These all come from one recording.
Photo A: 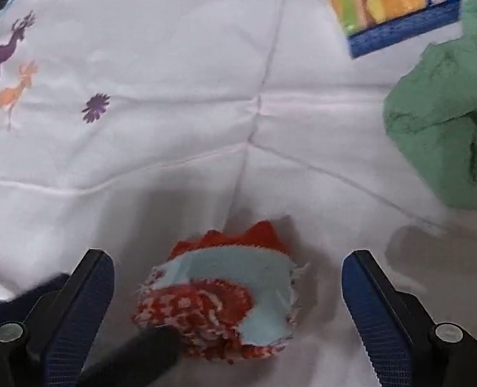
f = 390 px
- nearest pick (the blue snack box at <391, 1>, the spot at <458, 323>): spot at <458, 323>
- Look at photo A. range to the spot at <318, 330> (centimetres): 16.3
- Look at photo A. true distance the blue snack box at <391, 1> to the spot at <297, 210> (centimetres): 12.1
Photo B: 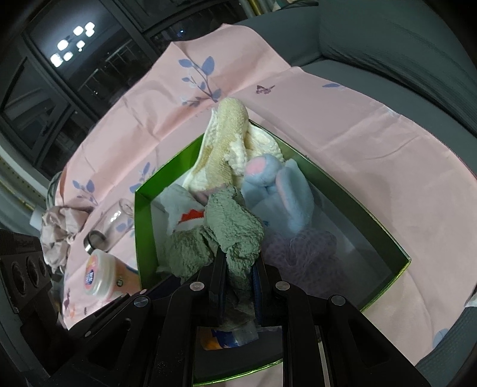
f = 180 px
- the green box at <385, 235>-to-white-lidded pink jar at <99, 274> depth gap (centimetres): 6.4
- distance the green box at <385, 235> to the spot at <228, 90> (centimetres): 54.1
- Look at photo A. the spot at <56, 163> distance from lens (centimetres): 26.1
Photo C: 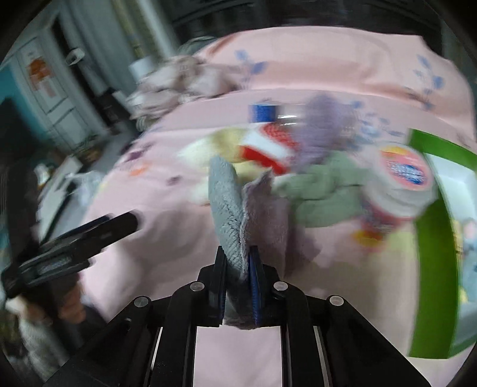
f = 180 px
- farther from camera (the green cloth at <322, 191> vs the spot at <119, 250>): spot at <119, 250>
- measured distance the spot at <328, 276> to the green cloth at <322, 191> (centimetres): 9.5
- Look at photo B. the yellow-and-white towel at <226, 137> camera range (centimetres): 18.8
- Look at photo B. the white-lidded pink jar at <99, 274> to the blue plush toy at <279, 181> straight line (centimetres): 21.7
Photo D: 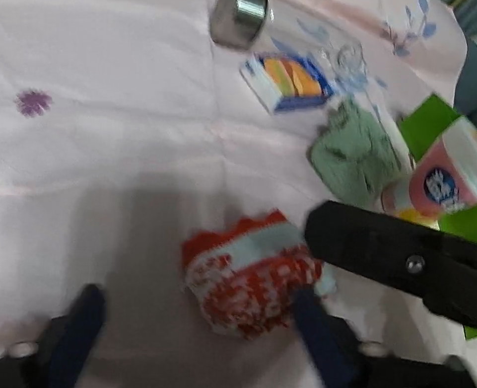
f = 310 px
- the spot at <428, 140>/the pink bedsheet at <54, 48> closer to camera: pink bedsheet at <54, 48>
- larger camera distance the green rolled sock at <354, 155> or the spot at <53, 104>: green rolled sock at <354, 155>
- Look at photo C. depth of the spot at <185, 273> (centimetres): 21.2
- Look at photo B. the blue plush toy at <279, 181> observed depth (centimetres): 14.6
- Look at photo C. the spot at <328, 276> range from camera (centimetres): 16.4
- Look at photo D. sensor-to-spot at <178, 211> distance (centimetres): 16.6
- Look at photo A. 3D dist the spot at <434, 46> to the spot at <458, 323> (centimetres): 11.8
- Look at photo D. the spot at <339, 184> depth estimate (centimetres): 22.3
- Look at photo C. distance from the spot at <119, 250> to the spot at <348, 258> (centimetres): 33.7
